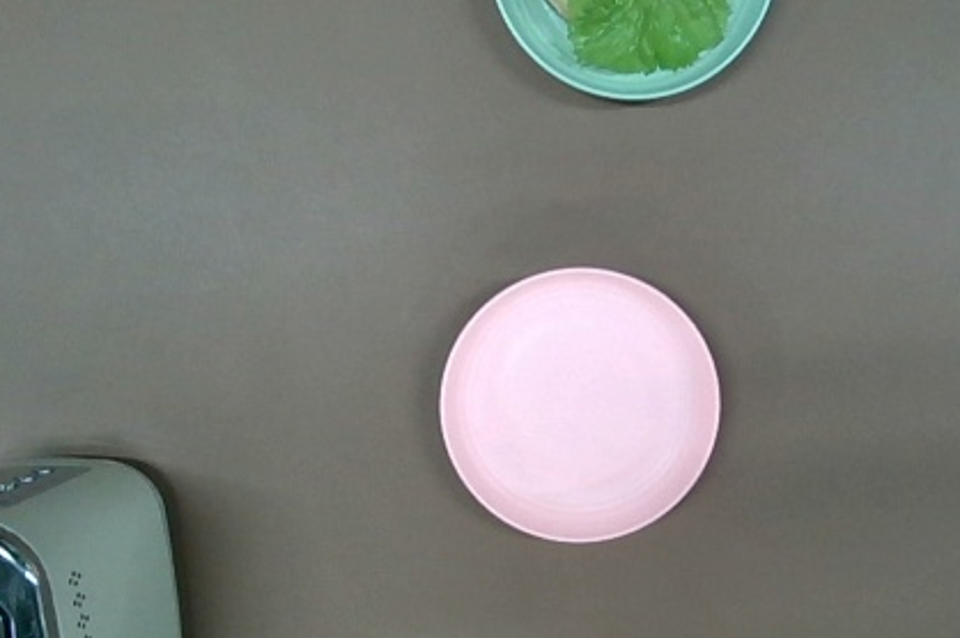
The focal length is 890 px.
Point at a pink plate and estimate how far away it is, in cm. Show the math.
Location: (577, 405)
Edges: (439, 406), (720, 406)
Size in the image = 720 - 439 = 281 px
Physical size ≈ 20.0 cm
Depth = focal length × physical size / size in the image = 890 × 20.0 / 281 = 63.3 cm
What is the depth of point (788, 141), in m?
0.636
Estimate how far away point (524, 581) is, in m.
0.669
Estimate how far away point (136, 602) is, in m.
0.585
